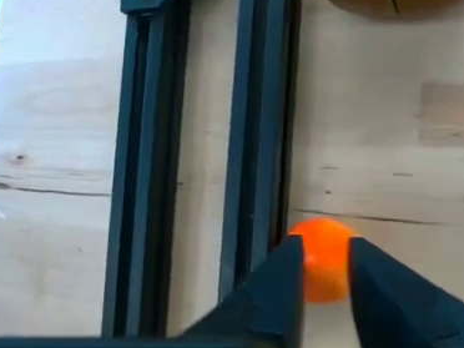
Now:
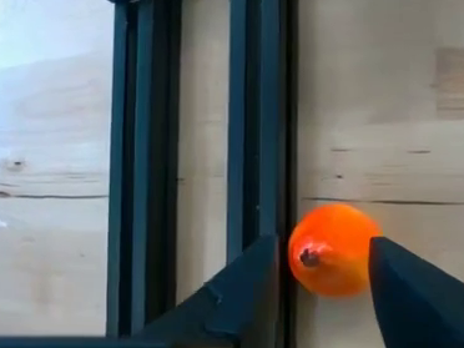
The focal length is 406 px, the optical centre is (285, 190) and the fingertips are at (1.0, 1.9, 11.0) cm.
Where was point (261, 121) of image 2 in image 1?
[260, 138]
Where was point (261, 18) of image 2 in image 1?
[265, 42]
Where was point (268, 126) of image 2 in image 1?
[266, 143]
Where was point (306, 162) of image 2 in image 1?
[298, 177]
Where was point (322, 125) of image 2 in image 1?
[315, 144]
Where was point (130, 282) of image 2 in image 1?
[127, 279]
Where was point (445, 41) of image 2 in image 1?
[432, 76]
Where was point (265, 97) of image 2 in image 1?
[265, 116]
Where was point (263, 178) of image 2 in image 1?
[259, 191]
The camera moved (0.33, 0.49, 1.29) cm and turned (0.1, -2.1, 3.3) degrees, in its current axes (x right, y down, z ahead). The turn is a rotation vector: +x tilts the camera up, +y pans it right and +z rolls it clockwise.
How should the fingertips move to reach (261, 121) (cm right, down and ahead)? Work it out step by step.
Same point in image 1: (260, 138)
Lens distortion: small
Corrected for the turn = (260, 138) rotated by (-0.1, 2.1, -3.3) degrees = (272, 140)
Disparity in y = 140 − 121 = 19 px
Pixels from centre = 140 − 190 = -50 px
Depth = (focal length × move down − pixels from centre × move ahead) / disparity = (406 × 0.49 − (-50) × 1.29) / 19 = (198.94 − (-64.5)) / 19 = 263.44 / 19 = 13.9 cm
Right of the camera = (x − centre x) × depth / focal length = (261 − 285) × 13.9 / 406 = -0.8 cm
Down from the camera = (y − centre y) × depth / focal length = (121 − 190) × 13.9 / 406 = -2.4 cm
From the fingertips = (right, down, depth) − fingertips = (-0.8, -2.4, 13.9) − (1.0, 1.9, 11.0) = (-1.8, -4.3, 2.9) cm
Between the fingers? no
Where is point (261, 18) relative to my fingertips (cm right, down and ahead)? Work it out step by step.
Same point in image 1: (265, 42)
Lens distortion: small
Corrected for the turn = (265, 42) rotated by (-0.1, 2.1, -3.3) degrees = (271, 44)
Disparity in y = 44 − 18 = 26 px
Pixels from centre = 44 − 190 = -146 px
Depth = (focal length × move down − pixels from centre × move ahead) / disparity = (406 × 0.49 − (-146) × 1.29) / 26 = (198.94 − (-188.34)) / 26 = 387.28 / 26 = 14.9 cm
Right of the camera = (x − centre x) × depth / focal length = (261 − 285) × 14.9 / 406 = -0.9 cm
Down from the camera = (y − centre y) × depth / focal length = (18 − 190) × 14.9 / 406 = -6.3 cm
From the fingertips = (right, down, depth) − fingertips = (-0.9, -6.3, 14.9) − (1.0, 1.9, 11.0) = (-1.9, -8.2, 3.9) cm
Between the fingers? no
